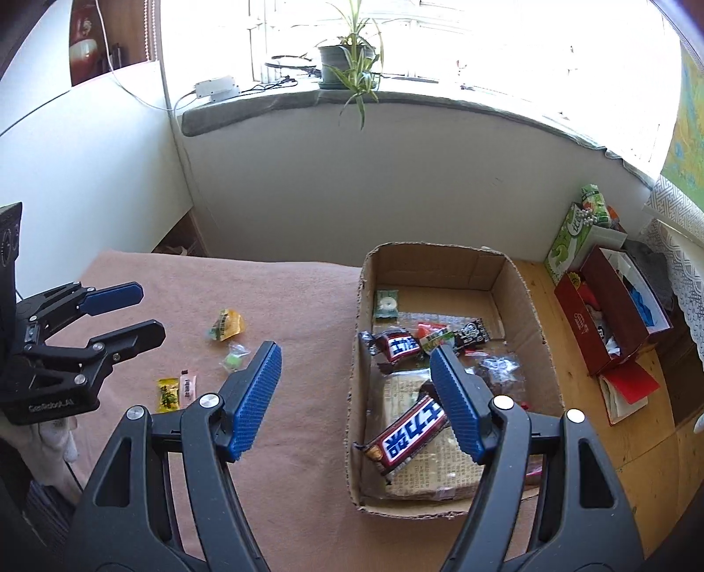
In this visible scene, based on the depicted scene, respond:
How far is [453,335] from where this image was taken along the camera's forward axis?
10.41 inches

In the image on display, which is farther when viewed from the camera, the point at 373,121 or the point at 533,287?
the point at 533,287

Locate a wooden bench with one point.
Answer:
[616, 440]

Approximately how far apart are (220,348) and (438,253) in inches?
10.65

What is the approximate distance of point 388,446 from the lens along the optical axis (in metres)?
0.15

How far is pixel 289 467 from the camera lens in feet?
0.61

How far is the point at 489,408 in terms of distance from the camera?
70 mm

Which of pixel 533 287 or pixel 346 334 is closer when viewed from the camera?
pixel 346 334

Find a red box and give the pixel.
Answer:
[616, 308]

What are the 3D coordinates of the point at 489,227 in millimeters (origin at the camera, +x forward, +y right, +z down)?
(698, 386, -143)

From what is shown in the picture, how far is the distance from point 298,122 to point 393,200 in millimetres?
316

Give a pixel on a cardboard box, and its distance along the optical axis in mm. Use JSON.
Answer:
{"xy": [531, 317], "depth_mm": 225}

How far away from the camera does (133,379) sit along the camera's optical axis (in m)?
0.23

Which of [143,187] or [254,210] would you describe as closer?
[143,187]

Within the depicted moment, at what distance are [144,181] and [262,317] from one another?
599mm

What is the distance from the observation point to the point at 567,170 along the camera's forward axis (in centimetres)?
52.0

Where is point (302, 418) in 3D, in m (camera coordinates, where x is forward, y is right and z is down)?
(0.222, -0.046, 0.129)

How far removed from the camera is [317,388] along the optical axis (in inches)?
9.58

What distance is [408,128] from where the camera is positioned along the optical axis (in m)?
0.55

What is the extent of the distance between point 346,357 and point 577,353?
0.64 m

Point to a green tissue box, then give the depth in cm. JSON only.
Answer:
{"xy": [572, 238], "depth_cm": 58.3}

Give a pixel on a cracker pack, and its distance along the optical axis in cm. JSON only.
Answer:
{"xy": [434, 471], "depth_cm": 15.1}
